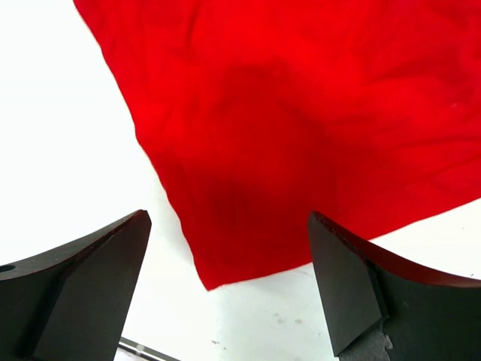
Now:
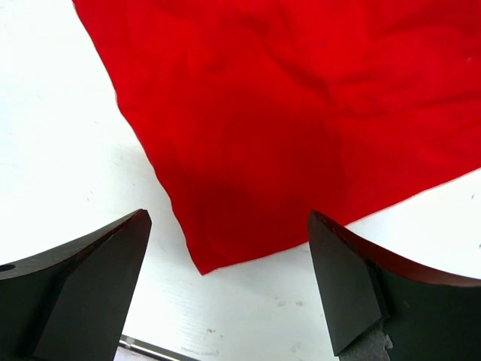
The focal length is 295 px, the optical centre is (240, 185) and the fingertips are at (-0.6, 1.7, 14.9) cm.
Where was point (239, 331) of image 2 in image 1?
[241, 344]
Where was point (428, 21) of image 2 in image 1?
[416, 71]
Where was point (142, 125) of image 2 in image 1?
[156, 152]
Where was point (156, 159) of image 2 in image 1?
[168, 183]
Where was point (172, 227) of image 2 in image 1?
[181, 245]
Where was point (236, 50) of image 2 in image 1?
[242, 91]
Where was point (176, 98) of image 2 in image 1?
[187, 129]
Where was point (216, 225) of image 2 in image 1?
[221, 245]
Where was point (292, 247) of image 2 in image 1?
[293, 269]
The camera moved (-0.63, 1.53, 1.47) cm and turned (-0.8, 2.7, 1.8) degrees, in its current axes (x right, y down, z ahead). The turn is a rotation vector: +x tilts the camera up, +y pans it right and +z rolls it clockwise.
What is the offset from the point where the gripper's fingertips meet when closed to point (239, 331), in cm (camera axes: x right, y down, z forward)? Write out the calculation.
Same point in image 1: (241, 344)
Lens distortion: small
Corrected for the turn = (241, 344) rotated by (0.8, -2.7, -1.8) degrees = (232, 339)
Parallax in y = 339 - 331 = 8 px, too small to triangulate
Depth by eye ≈ 26.2 cm
Right of the camera = (x - centre x) * depth / focal length = (239 - 240) * 26.2 / 295 = -0.1 cm
Down from the camera = (y - centre y) * depth / focal length = (331 - 185) * 26.2 / 295 = 13.0 cm
Offset = (right, down, depth) - fingertips = (-0.1, 13.0, 26.2) - (-0.6, 1.7, 14.9) = (0.5, 11.3, 11.3) cm
Is that point where the fingertips would close? no
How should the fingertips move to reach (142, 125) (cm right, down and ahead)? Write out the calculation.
Same point in image 1: (156, 152)
Lens distortion: small
Corrected for the turn = (156, 152) rotated by (0.8, -2.7, -1.8) degrees = (140, 150)
Parallax in y = 150 - 125 = 25 px
Pixels from centre = 150 - 185 = -35 px
Depth = (focal length * move down - pixels from centre * move ahead) / parallax = (295 * 1.53 - (-35) * 1.47) / 25 = (451.35 - (-51.45)) / 25 = 502.8 / 25 = 20.1 cm
Right of the camera = (x - centre x) * depth / focal length = (142 - 240) * 20.1 / 295 = -6.7 cm
Down from the camera = (y - centre y) * depth / focal length = (125 - 185) * 20.1 / 295 = -4.1 cm
Offset = (right, down, depth) - fingertips = (-6.7, -4.1, 20.1) - (-0.6, 1.7, 14.9) = (-6.1, -5.8, 5.2) cm
Is that point where the fingertips would close? no
